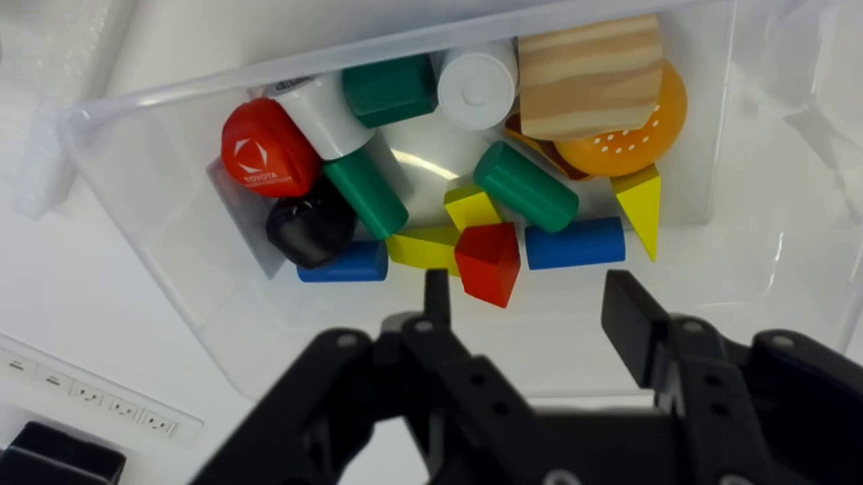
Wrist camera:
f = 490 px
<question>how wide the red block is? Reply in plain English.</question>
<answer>The width across the red block works out to 1.6 inches.</answer>
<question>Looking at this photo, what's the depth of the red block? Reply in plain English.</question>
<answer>The photo places the red block at a depth of 11.3 inches.</answer>
